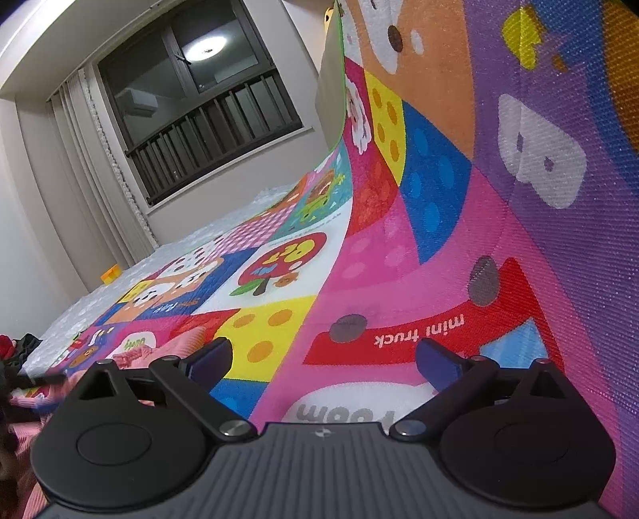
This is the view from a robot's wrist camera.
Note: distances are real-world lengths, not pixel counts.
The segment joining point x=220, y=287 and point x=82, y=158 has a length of 247.4 cm.
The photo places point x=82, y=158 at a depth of 173.4 cm.
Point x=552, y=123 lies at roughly 6.7 cm from the camera.
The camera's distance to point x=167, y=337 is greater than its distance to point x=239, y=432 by 26.2 cm.
